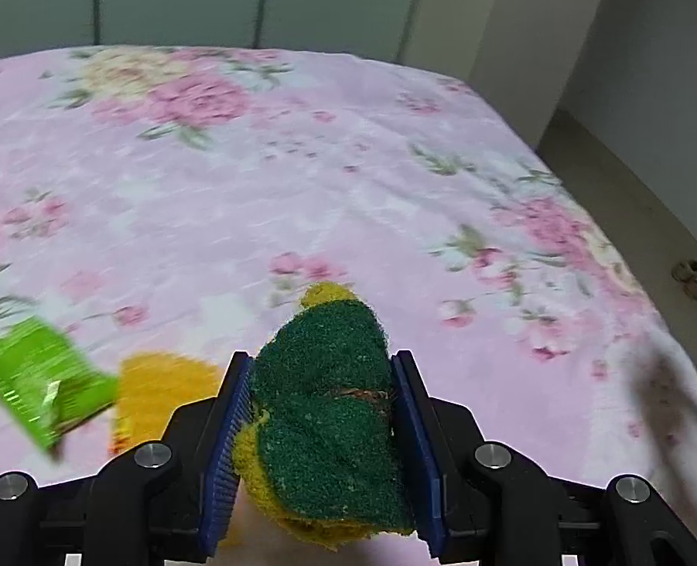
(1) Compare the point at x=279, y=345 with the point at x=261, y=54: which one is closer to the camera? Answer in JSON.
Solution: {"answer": "point at x=279, y=345"}
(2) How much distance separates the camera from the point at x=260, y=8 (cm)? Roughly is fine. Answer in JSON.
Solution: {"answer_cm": 91}
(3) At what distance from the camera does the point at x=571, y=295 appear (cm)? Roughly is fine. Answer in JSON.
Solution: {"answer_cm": 28}
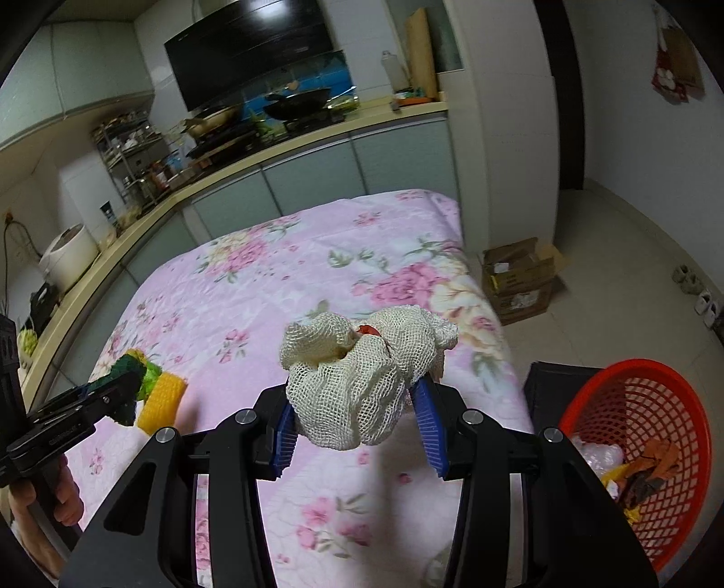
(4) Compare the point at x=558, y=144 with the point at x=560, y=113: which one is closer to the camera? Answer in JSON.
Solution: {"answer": "point at x=558, y=144"}
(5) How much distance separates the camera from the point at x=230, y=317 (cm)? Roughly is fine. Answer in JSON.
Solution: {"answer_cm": 33}
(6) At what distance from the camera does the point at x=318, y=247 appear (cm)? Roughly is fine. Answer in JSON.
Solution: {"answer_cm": 39}
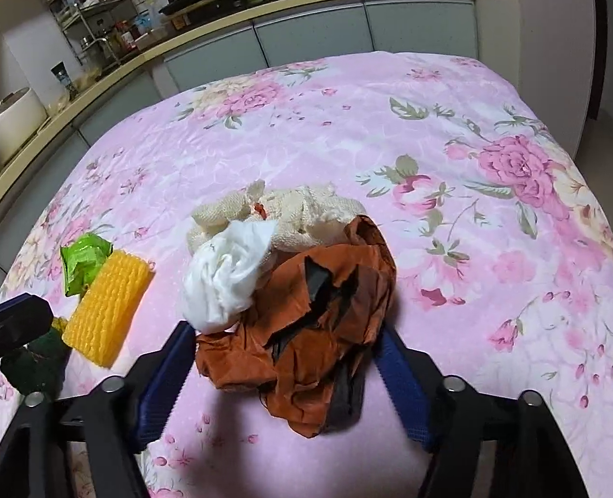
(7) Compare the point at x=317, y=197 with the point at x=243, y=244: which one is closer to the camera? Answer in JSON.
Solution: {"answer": "point at x=243, y=244"}
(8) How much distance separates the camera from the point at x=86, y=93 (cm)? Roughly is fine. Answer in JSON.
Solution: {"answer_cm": 59}
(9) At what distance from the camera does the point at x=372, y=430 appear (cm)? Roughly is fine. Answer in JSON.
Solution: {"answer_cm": 10}
